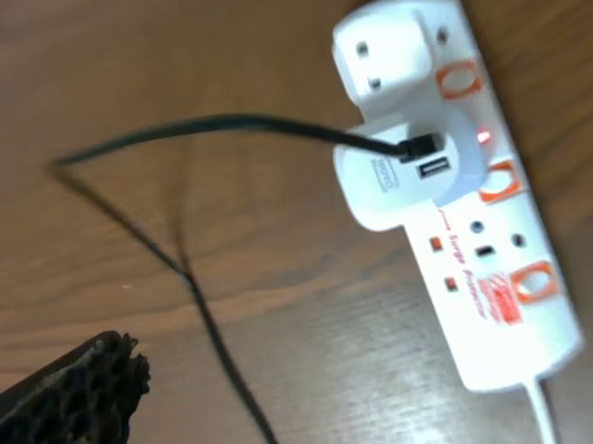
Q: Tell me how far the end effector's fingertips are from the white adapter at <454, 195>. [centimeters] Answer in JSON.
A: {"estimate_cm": 14.0}
